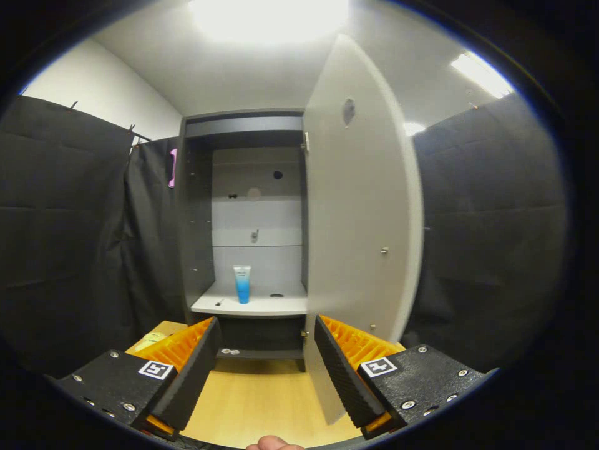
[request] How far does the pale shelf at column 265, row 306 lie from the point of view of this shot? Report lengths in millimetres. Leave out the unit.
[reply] 523
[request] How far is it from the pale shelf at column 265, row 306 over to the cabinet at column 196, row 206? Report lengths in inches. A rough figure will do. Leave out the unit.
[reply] 16
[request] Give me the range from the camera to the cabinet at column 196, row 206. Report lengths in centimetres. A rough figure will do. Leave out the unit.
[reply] 57
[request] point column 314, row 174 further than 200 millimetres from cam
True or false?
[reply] true
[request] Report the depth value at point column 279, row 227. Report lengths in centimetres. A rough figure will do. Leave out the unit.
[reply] 75
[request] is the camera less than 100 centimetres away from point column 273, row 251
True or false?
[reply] true
